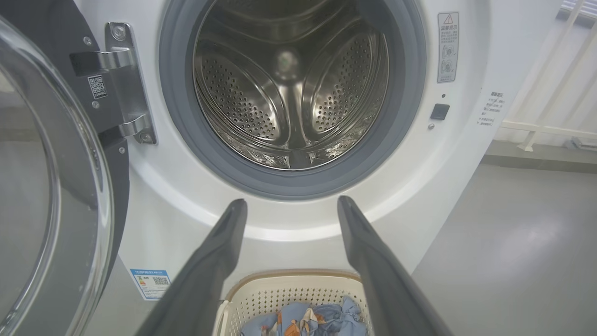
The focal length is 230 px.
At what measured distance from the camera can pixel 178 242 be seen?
1.284ft

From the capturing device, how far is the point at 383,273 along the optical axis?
2.62 inches

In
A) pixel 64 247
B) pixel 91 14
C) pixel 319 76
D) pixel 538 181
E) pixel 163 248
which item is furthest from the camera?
pixel 538 181

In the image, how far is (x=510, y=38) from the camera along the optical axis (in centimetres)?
26.1

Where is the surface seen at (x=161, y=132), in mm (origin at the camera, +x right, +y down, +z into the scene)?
(-184, -64, 304)

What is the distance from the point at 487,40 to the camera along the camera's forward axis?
0.263 m

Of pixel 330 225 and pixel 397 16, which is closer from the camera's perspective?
pixel 397 16

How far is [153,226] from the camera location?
36.6 cm

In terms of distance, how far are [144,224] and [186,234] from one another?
6.5 cm

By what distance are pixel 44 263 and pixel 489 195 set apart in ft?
4.572

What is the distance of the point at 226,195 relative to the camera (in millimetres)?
371

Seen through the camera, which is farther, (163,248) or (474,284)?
(474,284)

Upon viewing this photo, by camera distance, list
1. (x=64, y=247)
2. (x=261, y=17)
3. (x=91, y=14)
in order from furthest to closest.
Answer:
(x=261, y=17) → (x=91, y=14) → (x=64, y=247)

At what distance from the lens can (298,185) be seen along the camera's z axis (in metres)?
0.378

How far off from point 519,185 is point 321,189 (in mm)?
1357

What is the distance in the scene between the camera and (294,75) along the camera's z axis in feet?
2.001

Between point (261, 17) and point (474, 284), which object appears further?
point (474, 284)

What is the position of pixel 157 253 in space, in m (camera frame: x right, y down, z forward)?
(-0.251, 0.131, 0.403)

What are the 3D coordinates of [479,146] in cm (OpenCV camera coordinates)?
(27.4, -5.1, 34.1)

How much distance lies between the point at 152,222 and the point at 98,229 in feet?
0.735

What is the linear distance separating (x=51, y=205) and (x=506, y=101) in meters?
0.526

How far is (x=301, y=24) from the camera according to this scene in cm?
54.4

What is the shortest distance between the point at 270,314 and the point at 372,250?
0.478 meters
